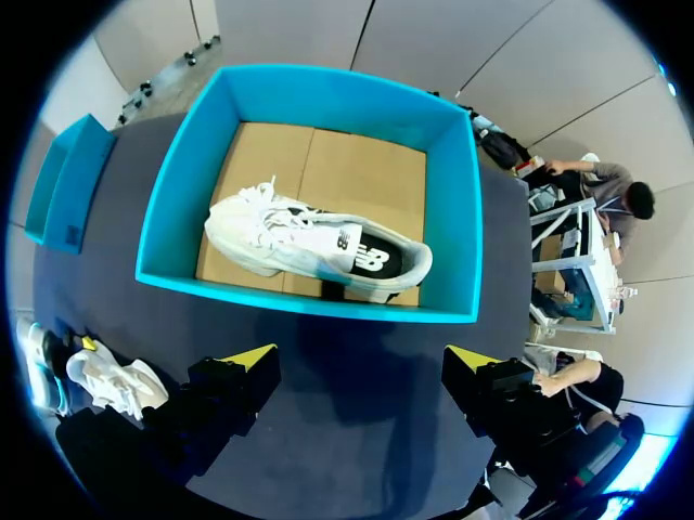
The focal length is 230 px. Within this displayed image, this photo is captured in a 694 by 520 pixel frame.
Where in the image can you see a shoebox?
[316, 298]

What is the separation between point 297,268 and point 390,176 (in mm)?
232

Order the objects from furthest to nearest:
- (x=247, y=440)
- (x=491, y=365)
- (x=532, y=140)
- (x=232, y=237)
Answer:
(x=532, y=140) → (x=247, y=440) → (x=232, y=237) → (x=491, y=365)

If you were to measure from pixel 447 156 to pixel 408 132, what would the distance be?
0.082m

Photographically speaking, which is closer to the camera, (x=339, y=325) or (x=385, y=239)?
(x=385, y=239)

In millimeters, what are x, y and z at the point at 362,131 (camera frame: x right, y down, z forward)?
(1, -234, 347)

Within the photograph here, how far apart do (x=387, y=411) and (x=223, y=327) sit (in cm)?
29.8

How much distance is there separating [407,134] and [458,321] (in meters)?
0.311

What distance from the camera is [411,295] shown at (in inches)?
13.88

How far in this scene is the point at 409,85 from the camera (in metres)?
1.212

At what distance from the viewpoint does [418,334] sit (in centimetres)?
35.6

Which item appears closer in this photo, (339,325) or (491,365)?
(491,365)

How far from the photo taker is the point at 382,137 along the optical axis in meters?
0.357

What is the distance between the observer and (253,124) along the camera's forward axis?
315mm

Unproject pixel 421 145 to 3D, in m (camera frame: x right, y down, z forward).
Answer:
(0.108, -0.221, 0.367)

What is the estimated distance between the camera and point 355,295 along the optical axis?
13.26 inches

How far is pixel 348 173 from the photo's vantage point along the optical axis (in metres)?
0.349

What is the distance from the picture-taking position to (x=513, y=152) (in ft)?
4.667
